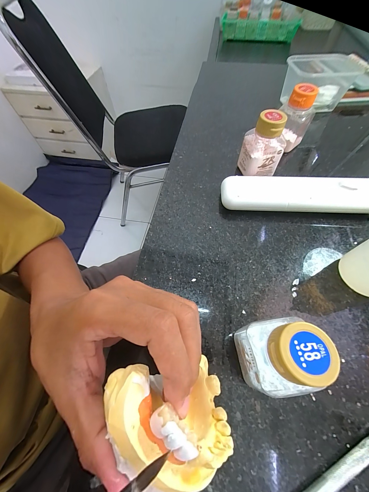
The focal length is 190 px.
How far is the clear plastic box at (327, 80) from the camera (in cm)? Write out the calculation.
Edge pixels: (286, 72), (363, 72)
Physical size ≈ 13.5 cm
Apparent size = 363 - 286 = 77 px
Depth = focal length · physical size / apparent size = 190 · 13.5 / 77 = 33.3 cm
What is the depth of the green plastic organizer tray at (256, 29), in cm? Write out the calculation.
Edge pixels: (220, 25), (296, 32)
Physical size ≈ 30.1 cm
Apparent size = √((296 - 220)² + (32 - 25)²) = 76 px
Depth = focal length · physical size / apparent size = 190 · 30.1 / 76 = 75.2 cm
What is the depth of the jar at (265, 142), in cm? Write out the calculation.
Edge pixels: (274, 108), (254, 176)
Physical size ≈ 8.7 cm
Apparent size = √((274 - 254)² + (176 - 108)²) = 71 px
Depth = focal length · physical size / apparent size = 190 · 8.7 / 71 = 23.3 cm
